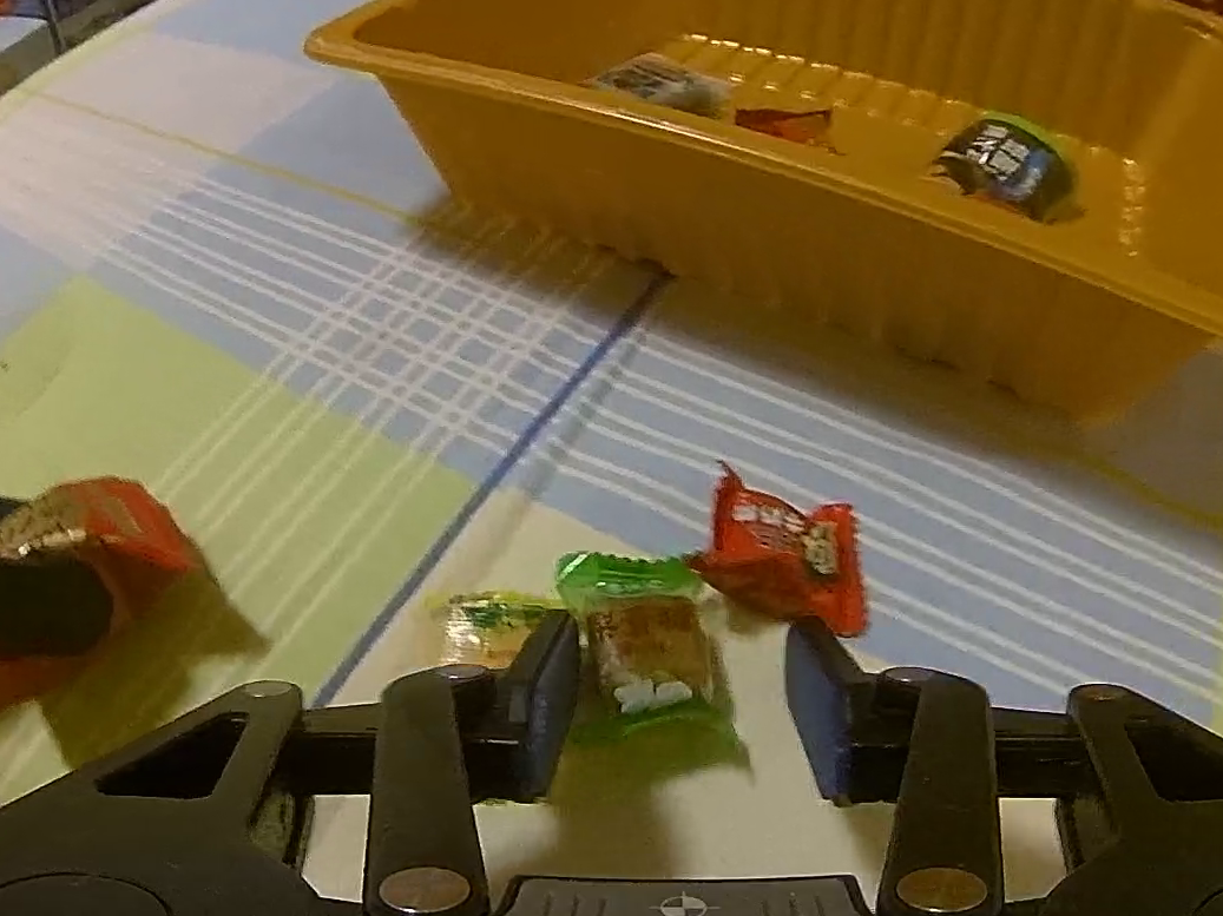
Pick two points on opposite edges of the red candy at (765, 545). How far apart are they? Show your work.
Physical size ≈ 3.3 cm
Edge pixels: (713, 529), (860, 576)
Apparent size = √((860 - 713)² + (576 - 529)²) = 154 px
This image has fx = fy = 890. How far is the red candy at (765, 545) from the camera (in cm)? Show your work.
Depth = focal length · physical size / apparent size = 890 · 3.3 / 154 = 19.1 cm
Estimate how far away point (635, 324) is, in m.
0.237
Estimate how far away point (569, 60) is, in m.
0.318
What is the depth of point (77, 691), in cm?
15.6
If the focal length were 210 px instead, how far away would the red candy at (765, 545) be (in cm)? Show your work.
Depth = focal length · physical size / apparent size = 210 · 3.3 / 154 = 4.5 cm
